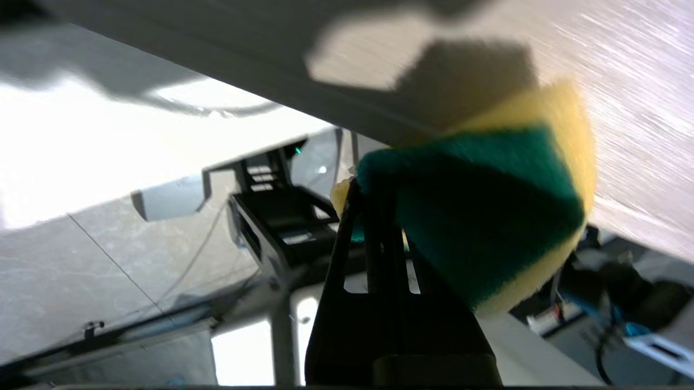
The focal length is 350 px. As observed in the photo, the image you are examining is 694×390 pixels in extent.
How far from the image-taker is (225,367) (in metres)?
0.320

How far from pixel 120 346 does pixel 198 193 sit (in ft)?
2.499

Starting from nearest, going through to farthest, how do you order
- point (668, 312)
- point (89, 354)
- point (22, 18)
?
point (22, 18) < point (89, 354) < point (668, 312)

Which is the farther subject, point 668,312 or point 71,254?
point 71,254

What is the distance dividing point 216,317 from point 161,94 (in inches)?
8.20

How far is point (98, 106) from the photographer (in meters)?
0.185

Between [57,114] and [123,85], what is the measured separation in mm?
35

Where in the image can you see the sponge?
(488, 205)

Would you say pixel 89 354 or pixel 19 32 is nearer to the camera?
pixel 19 32

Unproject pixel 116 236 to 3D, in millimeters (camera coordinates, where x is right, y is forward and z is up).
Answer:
(-829, 1261, -127)

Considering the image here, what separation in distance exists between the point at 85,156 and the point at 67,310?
57.95 inches

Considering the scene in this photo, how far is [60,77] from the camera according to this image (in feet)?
0.557

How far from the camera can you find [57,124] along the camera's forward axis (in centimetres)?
18.2

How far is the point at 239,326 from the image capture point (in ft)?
1.034

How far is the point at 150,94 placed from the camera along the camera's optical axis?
0.192 m

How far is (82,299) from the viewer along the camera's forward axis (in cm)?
129.9

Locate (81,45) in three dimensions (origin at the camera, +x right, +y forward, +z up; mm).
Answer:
(-125, 165, 74)

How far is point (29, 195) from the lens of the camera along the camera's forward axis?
0.201 m
